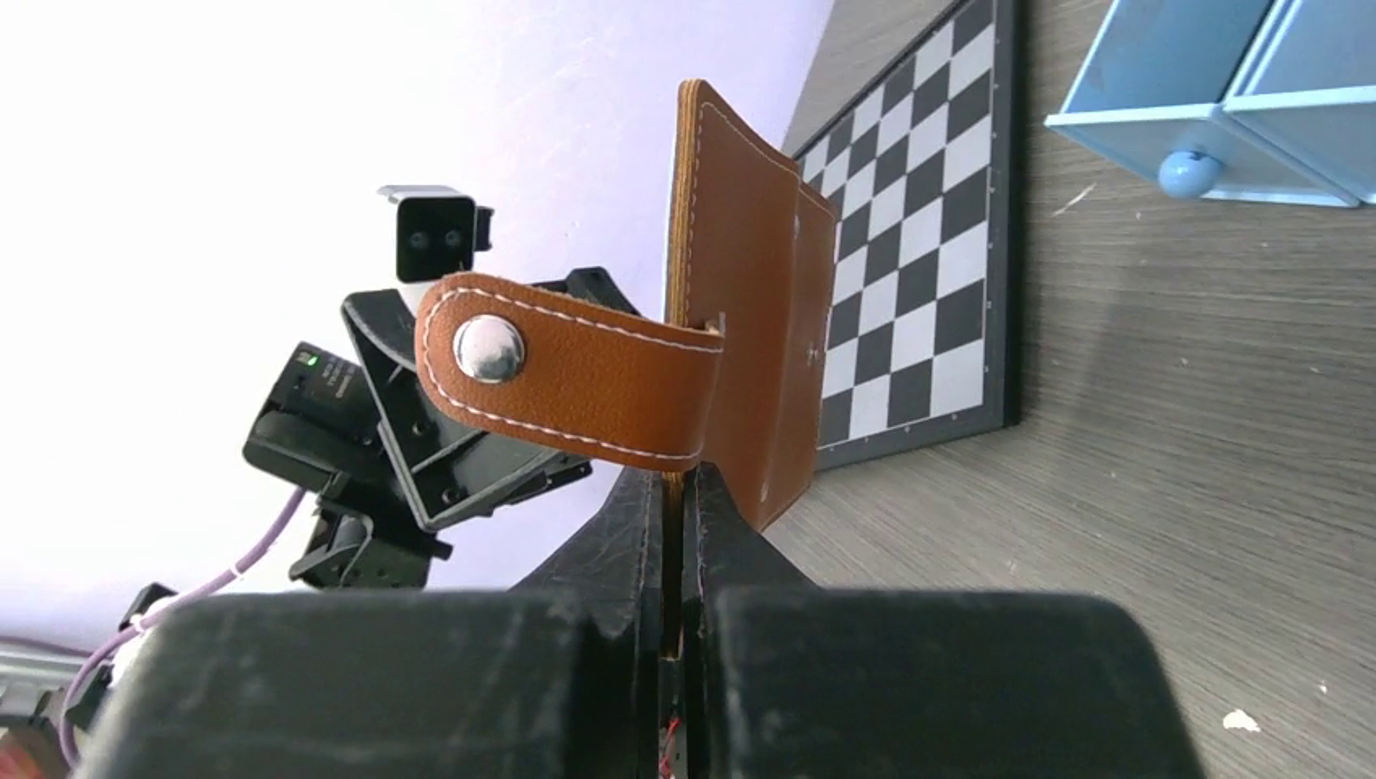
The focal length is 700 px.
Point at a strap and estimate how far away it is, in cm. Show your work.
Position in the image: (604, 396)
Edge pixels: (415, 334), (709, 409)
Apparent span = √((709 − 415)² + (409 − 334)²) = 303 px
Physical span ≈ 4.3 cm
Distance = focal length × physical span / apparent span = 700 × 4.3 / 303 = 9.9 cm
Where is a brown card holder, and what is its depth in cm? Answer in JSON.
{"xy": [656, 396], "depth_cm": 10.2}
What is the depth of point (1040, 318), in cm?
35.2
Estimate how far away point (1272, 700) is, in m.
0.220
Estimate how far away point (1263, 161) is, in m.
0.233
